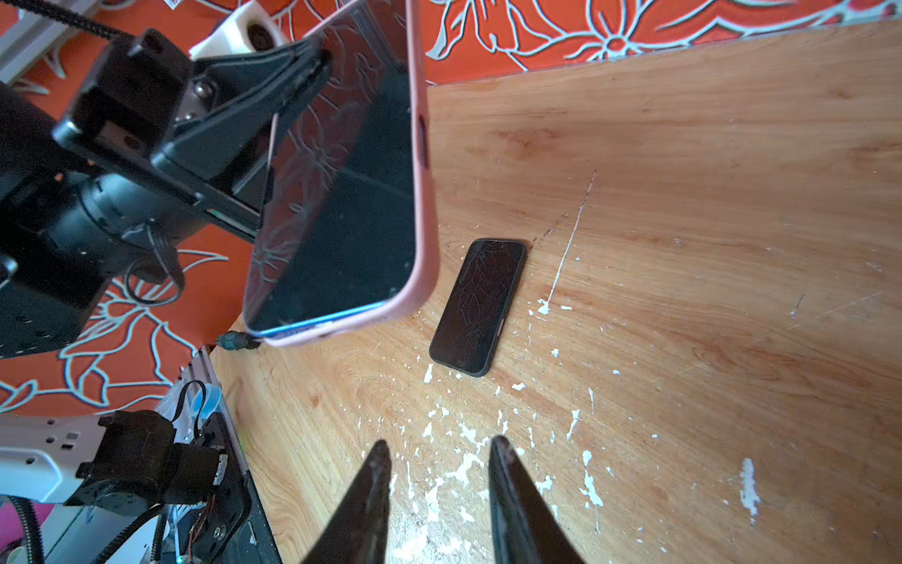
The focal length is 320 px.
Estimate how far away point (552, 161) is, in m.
0.414
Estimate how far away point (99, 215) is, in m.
0.192
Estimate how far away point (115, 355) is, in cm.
58.7
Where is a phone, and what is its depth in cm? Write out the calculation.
Position in the image: (468, 332)
Opposite edges: (455, 369), (499, 239)
Size in the image = √((499 − 455)² + (369 − 239)²) = 137 px
Actual size ≈ 15.1 cm
Distance = focal length × actual size / size in the image = 320 × 15.1 / 137 = 35.3 cm
